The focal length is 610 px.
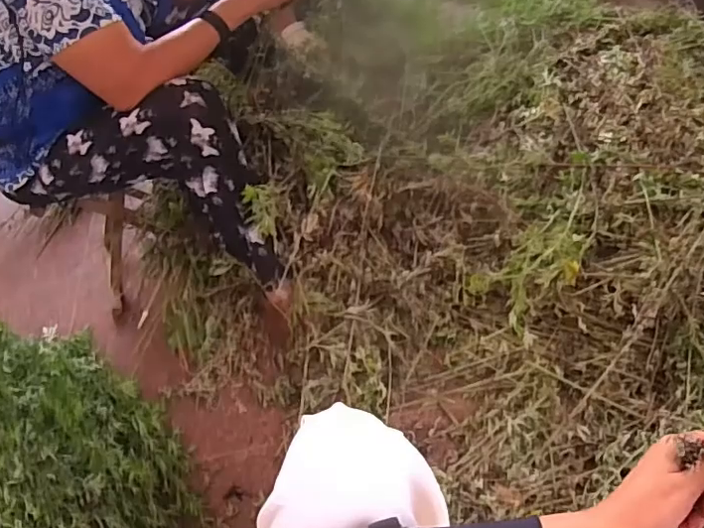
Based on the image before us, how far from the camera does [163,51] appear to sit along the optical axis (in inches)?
35.02

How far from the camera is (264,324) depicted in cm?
115.9

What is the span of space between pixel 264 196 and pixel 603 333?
22.78 inches

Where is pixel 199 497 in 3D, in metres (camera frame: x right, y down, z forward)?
(-0.270, 0.387, 0.966)

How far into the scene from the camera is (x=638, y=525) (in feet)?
1.058

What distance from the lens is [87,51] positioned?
33.80 inches

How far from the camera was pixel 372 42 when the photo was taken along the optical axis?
1578 millimetres

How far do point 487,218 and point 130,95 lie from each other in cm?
66.9

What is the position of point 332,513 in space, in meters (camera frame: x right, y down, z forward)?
(-0.015, 0.168, 0.389)

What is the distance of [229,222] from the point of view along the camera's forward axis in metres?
0.989

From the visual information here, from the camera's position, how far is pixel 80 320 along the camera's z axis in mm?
1352

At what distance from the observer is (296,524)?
0.389 metres

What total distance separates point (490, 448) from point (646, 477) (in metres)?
0.559

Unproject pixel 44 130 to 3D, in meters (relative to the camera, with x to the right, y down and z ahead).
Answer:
(-0.541, -0.260, 0.968)

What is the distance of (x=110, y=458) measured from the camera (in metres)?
0.965

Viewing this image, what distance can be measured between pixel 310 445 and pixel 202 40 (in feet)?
2.363
